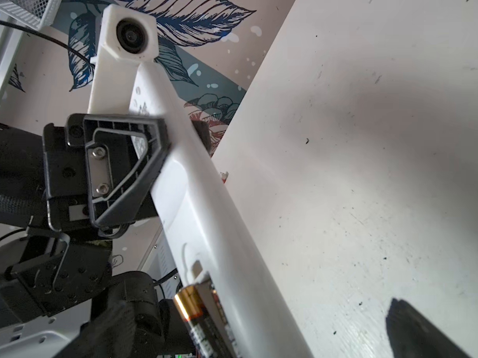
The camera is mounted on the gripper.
Quick one: is the battery leftward of the tool tip? Return JSON.
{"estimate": true}
